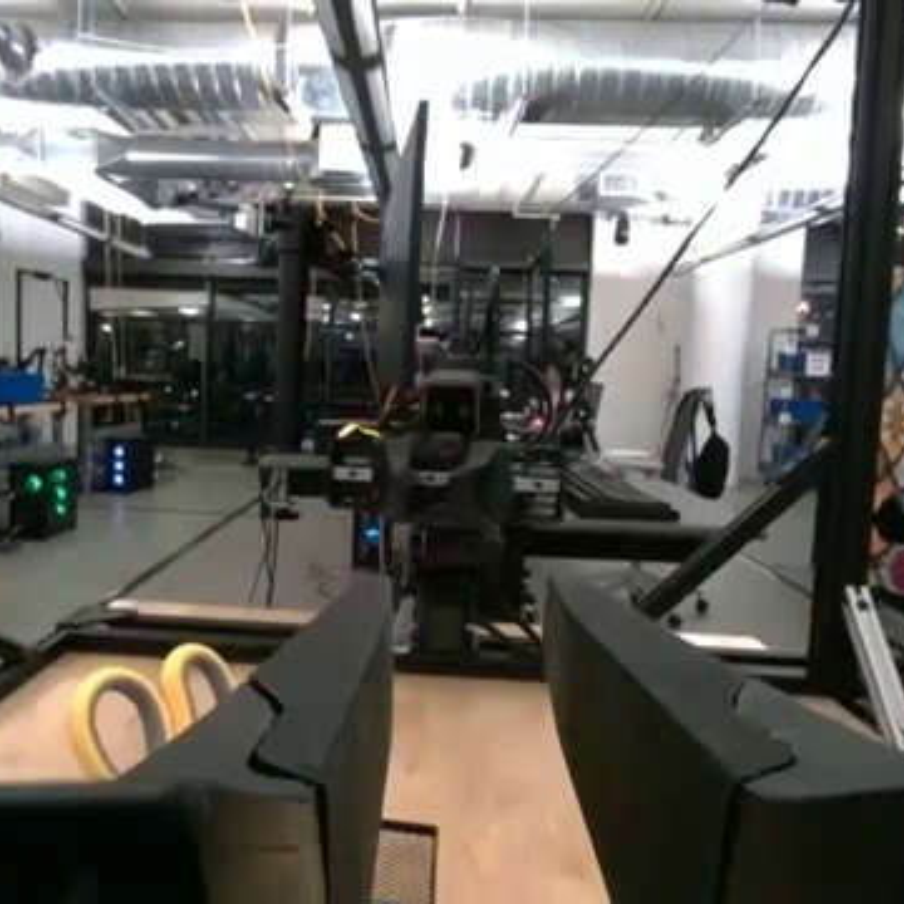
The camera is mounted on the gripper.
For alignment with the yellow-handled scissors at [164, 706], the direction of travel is left.
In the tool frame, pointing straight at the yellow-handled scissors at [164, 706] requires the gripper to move down.
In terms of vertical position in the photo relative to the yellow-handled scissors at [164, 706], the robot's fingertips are further up.
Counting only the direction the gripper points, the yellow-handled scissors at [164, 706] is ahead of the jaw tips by 16 cm.
